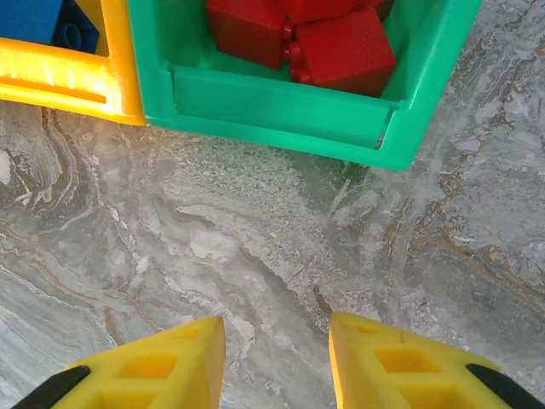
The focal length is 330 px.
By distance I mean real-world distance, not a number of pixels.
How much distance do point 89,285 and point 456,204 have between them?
19.0 centimetres

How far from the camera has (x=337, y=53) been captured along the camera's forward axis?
150 mm

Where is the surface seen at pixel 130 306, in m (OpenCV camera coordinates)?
(-0.071, 0.051, 0.165)

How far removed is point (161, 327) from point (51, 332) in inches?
2.21

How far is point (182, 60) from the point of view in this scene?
0.505 feet

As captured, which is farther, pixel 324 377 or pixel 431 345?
pixel 324 377

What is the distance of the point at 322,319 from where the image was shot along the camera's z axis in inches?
6.23

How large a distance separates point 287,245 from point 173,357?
0.101 m

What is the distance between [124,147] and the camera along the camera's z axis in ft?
0.603

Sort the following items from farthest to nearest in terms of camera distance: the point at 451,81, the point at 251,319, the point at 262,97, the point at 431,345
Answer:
the point at 451,81, the point at 251,319, the point at 262,97, the point at 431,345

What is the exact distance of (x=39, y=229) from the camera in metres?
0.176

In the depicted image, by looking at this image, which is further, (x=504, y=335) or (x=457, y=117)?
(x=457, y=117)

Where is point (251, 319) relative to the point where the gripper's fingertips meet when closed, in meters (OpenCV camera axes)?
(-0.012, 0.020, 0.067)

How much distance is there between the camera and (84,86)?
5.87 inches

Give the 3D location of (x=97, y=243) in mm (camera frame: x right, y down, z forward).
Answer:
(-92, 20, 173)

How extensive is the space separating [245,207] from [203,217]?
0.023 m

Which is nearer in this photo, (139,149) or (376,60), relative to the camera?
(376,60)

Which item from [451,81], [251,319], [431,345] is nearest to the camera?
[431,345]

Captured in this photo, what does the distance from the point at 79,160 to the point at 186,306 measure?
0.101m

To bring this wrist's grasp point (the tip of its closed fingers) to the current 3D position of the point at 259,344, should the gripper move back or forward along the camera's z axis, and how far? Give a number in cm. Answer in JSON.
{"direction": "forward", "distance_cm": 6.4}

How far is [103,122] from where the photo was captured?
18.8 centimetres

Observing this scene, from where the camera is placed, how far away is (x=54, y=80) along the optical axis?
15.1 cm

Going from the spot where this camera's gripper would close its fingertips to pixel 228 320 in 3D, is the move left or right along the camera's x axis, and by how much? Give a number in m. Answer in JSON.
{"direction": "left", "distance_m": 0.023}

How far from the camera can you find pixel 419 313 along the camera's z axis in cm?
15.6

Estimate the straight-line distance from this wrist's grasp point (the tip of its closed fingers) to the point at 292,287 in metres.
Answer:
0.070

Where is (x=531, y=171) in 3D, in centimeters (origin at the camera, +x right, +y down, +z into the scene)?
(13.2, -1.7, 16.8)
